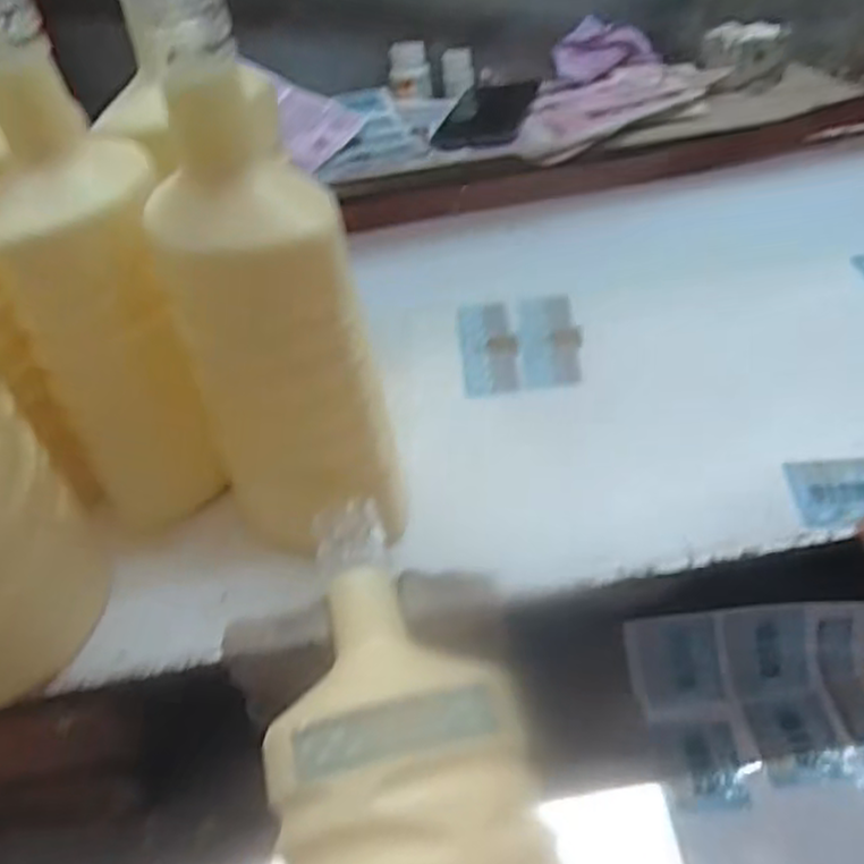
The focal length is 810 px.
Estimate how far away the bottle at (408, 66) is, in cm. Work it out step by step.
Edges: (411, 40), (411, 98)
Physical size ≈ 5.7 cm
Apparent size = 98 − 40 = 58 px
Depth = focal length × physical size / apparent size = 810 × 5.7 / 58 = 79.6 cm
